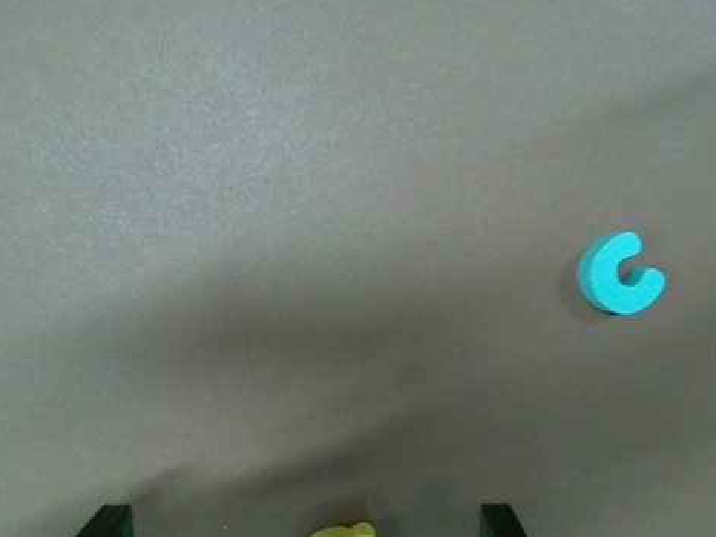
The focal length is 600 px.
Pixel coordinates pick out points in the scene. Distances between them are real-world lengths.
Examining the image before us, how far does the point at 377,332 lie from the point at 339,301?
0.015 meters

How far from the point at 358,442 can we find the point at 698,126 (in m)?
0.146

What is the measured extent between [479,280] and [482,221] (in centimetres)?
1.8

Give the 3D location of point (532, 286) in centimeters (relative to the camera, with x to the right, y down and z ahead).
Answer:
(5.4, 0.6, 18.5)

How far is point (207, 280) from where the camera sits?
0.169 m

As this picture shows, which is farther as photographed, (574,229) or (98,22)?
(574,229)

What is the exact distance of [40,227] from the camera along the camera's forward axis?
6.36 inches

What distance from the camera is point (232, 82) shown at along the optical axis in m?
0.168

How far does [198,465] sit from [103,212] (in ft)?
0.255

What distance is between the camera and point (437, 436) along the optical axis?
0.599ft

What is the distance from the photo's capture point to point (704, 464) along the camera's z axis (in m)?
0.198

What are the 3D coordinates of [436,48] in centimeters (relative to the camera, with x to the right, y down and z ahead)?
(2.3, -6.4, 17.7)

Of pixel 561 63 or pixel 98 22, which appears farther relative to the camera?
pixel 561 63

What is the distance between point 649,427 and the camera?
19.4 centimetres

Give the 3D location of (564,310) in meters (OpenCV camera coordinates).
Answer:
(0.065, 0.013, 0.187)

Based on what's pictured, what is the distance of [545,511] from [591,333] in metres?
0.059

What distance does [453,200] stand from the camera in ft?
0.590

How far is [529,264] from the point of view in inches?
7.27

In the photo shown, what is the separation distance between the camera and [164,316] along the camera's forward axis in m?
0.168

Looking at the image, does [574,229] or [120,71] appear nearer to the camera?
[120,71]

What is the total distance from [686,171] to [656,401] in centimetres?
7.5
